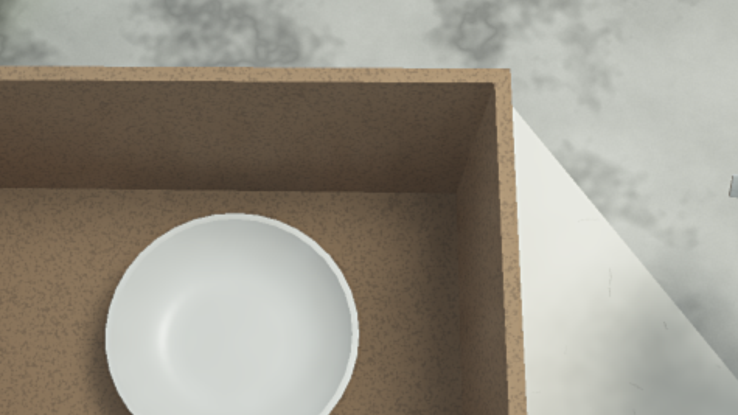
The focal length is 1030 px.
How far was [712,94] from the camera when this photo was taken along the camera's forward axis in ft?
1.88

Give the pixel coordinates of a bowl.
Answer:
[232,336]

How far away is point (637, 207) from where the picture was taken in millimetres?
547

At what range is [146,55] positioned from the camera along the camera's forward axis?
1.857ft

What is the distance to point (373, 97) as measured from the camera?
442 millimetres

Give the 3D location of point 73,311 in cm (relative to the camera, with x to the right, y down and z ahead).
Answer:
(-14.9, 5.2, 50.6)

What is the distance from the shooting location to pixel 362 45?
1.885 ft

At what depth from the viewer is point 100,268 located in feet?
1.69

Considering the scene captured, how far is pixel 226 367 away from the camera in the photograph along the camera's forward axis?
496 mm

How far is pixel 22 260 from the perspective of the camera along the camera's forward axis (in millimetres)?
514
